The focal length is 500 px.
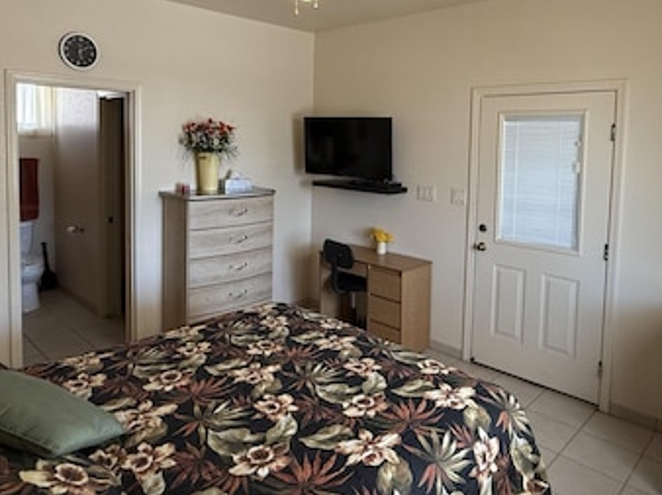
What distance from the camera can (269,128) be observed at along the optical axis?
4.35 metres

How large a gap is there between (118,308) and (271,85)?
7.98ft

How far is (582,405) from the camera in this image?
3.36 m

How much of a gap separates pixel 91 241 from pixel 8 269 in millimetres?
1642

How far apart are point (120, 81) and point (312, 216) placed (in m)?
2.12

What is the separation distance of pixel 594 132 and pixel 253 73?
2.68m

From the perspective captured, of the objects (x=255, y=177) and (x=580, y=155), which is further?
(x=255, y=177)

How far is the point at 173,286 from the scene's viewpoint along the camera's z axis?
3844mm

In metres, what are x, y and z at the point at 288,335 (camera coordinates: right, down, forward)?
(-0.20, 0.39, 2.48)

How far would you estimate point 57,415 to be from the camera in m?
1.42

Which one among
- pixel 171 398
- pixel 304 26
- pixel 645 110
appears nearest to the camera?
pixel 171 398

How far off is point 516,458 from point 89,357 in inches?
69.2

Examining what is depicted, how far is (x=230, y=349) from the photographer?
2.33 m

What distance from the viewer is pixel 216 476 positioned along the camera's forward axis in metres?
1.52

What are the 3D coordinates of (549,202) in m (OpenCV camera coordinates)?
(1.46, -0.33, 3.29)

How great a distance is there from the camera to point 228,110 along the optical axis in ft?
13.2

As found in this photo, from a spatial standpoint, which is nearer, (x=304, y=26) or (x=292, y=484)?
(x=292, y=484)

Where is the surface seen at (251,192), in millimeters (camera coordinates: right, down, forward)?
(-629, -472, 3988)

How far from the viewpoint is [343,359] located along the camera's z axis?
2240 millimetres

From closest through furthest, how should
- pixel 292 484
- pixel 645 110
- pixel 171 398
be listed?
pixel 292 484
pixel 171 398
pixel 645 110

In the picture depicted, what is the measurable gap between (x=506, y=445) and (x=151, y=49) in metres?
3.28

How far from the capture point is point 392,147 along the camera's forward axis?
13.2 feet

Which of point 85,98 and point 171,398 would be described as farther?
point 85,98
